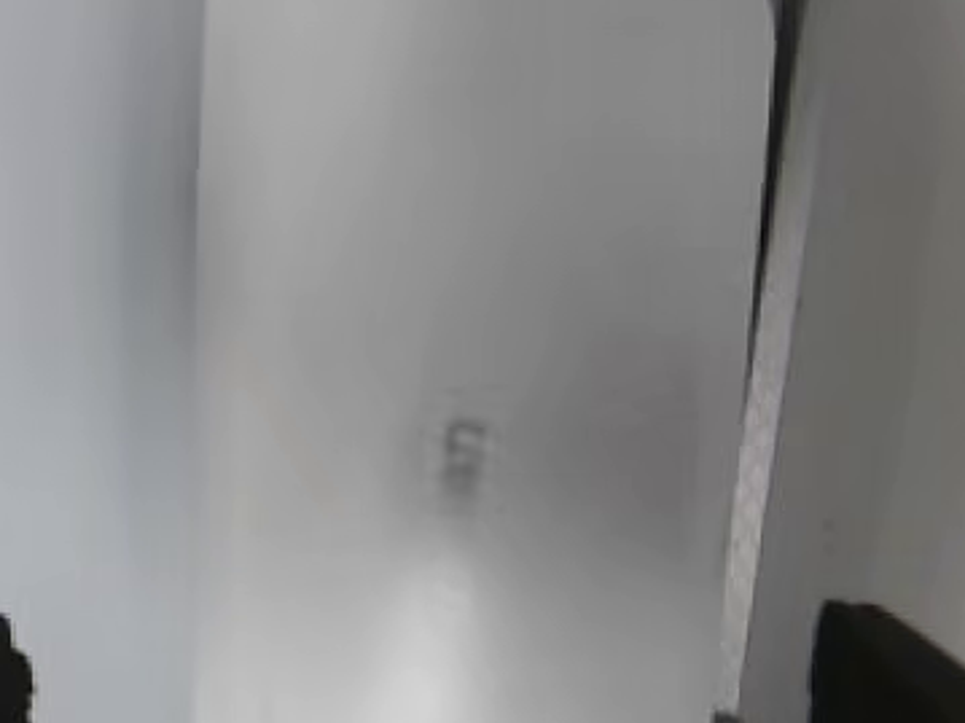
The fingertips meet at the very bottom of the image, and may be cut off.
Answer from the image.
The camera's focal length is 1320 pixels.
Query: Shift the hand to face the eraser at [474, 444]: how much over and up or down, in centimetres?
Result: 0.8 to the right / 0.7 up
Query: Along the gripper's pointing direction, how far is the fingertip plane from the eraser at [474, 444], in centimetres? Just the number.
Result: 3.9
